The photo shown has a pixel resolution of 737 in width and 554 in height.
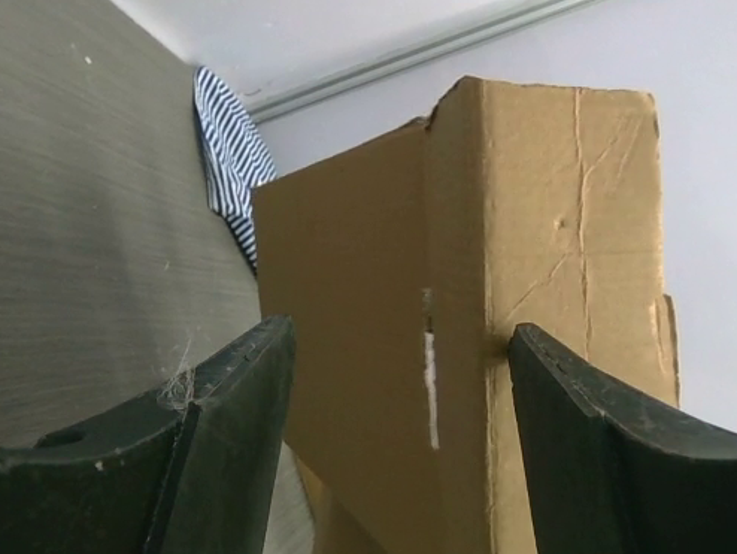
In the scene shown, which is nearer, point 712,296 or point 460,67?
point 712,296

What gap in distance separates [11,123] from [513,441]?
45.1 centimetres

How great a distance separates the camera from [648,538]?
2.51 inches

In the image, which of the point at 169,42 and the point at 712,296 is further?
the point at 712,296

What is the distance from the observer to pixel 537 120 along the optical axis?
0.155 metres

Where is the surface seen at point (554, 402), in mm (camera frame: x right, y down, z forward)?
(33, 22, 102)

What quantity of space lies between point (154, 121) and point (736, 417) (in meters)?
0.854

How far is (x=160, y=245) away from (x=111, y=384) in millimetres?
174

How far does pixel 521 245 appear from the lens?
155 millimetres

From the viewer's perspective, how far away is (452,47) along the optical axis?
37.23 inches

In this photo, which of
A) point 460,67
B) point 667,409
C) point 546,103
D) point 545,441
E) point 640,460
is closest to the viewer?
point 640,460

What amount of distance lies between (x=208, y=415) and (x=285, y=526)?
63.6 cm

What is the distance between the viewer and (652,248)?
0.164 meters

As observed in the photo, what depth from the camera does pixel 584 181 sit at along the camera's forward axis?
0.520 feet

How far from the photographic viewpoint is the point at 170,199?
2.120 ft

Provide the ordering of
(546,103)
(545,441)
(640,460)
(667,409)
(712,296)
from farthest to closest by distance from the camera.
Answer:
(712,296) > (546,103) > (545,441) > (667,409) > (640,460)

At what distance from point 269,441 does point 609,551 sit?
72 mm

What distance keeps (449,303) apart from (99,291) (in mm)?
397

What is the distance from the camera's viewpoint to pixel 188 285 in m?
0.628

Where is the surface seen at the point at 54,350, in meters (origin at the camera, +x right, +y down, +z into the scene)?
(-0.218, 0.051, 0.420)

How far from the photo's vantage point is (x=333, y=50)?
91.1 centimetres

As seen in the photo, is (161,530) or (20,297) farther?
(20,297)

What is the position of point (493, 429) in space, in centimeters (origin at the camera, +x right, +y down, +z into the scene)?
(3.3, 4.0, 15.3)
